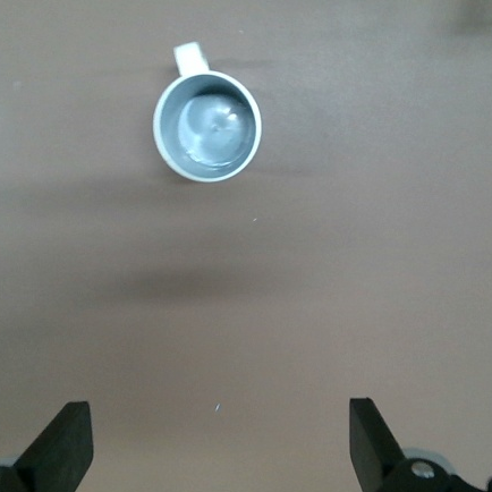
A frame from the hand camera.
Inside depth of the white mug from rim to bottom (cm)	9.3
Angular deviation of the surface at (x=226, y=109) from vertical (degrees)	90
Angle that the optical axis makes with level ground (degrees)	75
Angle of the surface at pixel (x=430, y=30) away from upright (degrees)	90
